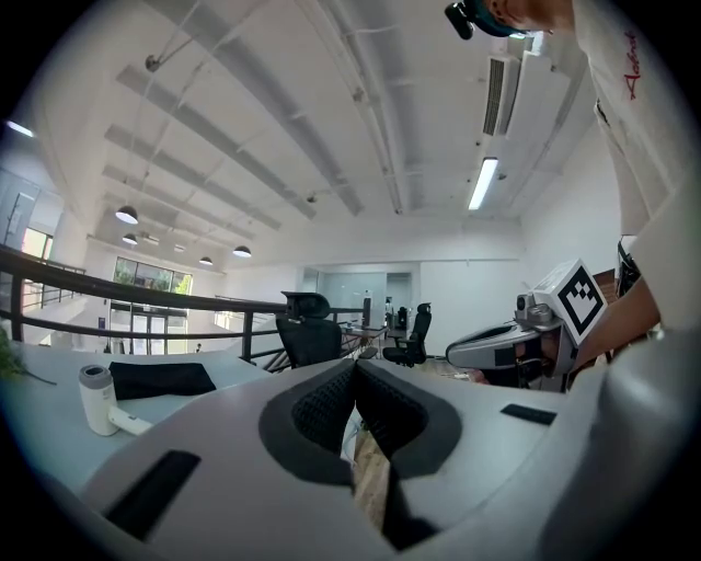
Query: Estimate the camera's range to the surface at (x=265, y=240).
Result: approx. 565.0cm
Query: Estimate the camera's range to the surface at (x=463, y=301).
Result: approx. 317.0cm
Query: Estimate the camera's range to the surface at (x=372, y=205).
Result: approx. 408.1cm
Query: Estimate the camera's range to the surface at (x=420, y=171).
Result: approx. 260.4cm
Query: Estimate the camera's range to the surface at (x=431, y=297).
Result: approx. 347.0cm
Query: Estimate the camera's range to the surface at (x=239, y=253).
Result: approx. 396.3cm
